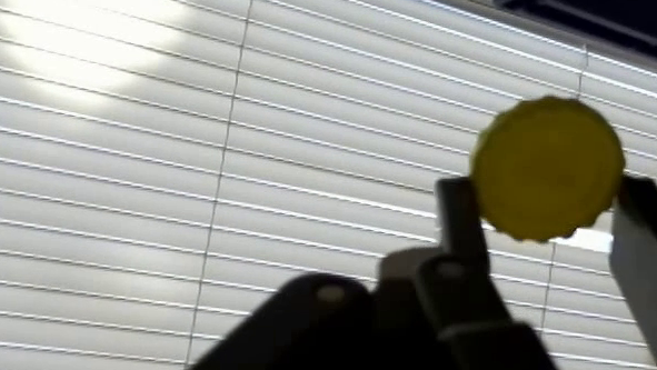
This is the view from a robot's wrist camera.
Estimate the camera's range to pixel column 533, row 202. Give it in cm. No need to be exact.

16 centimetres from the camera.

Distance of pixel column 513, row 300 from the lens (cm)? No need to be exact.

Roughly 73 centimetres.

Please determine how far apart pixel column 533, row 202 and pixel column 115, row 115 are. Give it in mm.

Approximately 504 millimetres.

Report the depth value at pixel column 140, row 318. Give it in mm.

629 millimetres, roughly.

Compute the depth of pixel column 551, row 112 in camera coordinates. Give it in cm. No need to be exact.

I'd say 15 centimetres.

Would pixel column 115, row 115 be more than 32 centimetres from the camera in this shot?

Yes.

